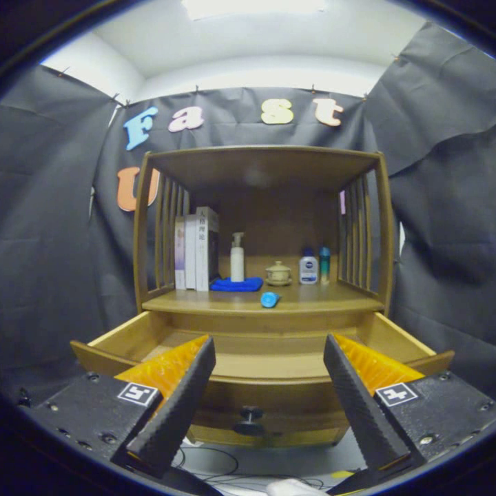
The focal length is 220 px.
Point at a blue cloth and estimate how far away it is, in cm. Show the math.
Pixel: (251, 284)
Edges: (210, 286), (261, 284)
Span in pixels = sqrt((261 - 210)**2 + (286 - 284)**2) = 51 px
Physical span ~ 15.1 cm
Depth = focal length * physical span / span in pixels = 220 * 15.1 / 51 = 65.1 cm
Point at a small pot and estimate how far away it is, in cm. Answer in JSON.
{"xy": [278, 274], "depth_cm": 69.5}
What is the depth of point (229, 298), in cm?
52.9
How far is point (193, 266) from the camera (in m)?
0.61
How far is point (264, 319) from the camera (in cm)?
52.9
